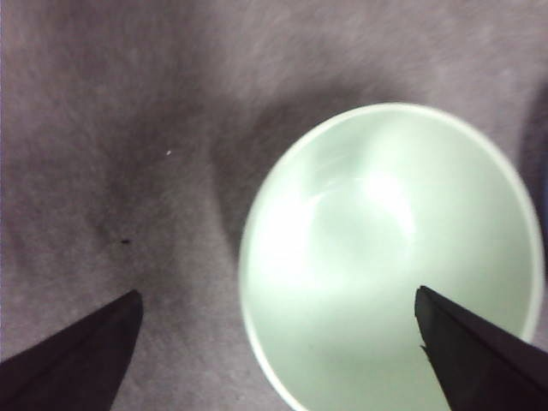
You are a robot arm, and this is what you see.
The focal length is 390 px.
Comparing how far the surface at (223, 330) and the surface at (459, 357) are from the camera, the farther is the surface at (223, 330).
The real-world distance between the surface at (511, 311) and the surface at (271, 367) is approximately 11.6 cm.
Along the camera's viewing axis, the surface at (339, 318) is 20.6 cm out.
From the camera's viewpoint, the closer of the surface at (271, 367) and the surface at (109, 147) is the surface at (271, 367).
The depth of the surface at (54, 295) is 17.9 cm.
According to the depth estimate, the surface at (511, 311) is 18.2 cm from the camera.
